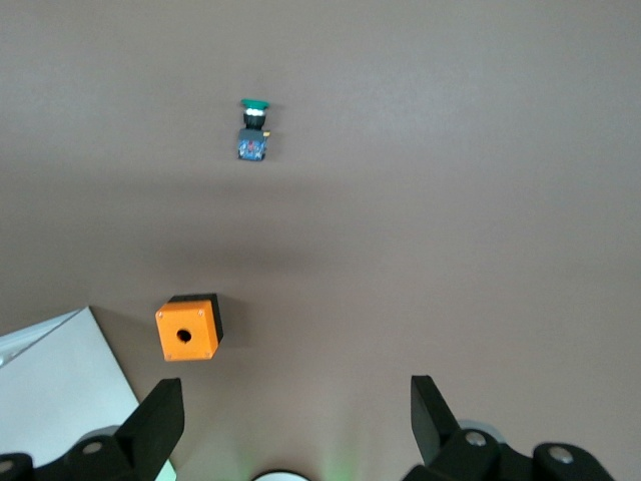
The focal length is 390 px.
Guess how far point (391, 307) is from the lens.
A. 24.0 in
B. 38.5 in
A.

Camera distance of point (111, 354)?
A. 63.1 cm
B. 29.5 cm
A.

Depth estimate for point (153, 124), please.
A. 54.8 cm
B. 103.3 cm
A.

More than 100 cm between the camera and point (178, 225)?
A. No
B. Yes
A.

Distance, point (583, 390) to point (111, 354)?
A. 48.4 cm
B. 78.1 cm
B.

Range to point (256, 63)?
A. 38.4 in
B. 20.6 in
B.

